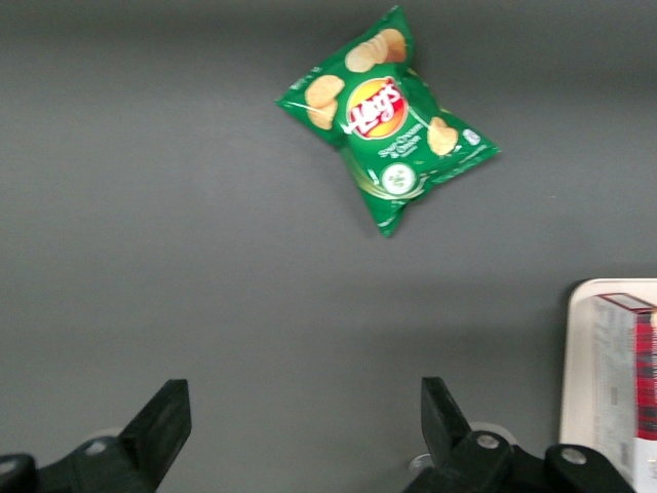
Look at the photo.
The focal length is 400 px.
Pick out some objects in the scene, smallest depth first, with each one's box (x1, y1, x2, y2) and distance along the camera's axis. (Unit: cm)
green chip bag: [276, 6, 498, 236]; 43.3 cm
red white box: [594, 293, 657, 493]; 45.6 cm

